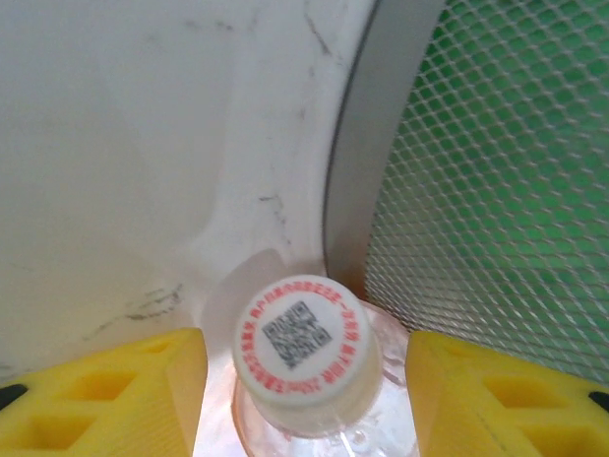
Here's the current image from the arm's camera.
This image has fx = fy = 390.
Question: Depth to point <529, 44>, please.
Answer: About 7.7 centimeters

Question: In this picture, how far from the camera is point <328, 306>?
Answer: About 8.1 centimeters

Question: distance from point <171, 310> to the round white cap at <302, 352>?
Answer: About 3.4 centimeters

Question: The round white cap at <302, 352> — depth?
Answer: About 7.5 centimeters

